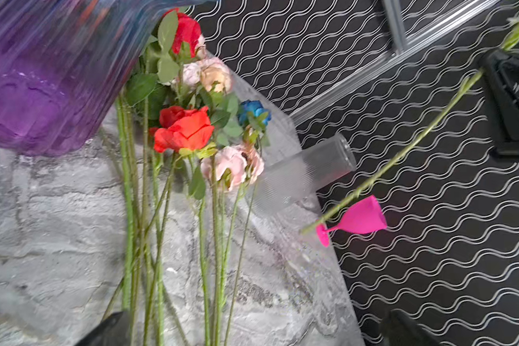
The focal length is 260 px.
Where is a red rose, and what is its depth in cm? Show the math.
Pixel: (190, 132)
Endpoints: (154, 137), (212, 125)
Size in pixels = √((212 - 154)² + (137 - 125)²) = 59 px
Physical size ≈ 7.1 cm
Distance from the camera = focal length · physical size / size in pixels = 260 · 7.1 / 59 = 31.3 cm
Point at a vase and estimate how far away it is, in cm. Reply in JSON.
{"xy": [40, 70], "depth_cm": 18.6}
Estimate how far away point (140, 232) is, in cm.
27.9
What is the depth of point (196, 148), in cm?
33.9
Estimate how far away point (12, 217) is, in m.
0.216
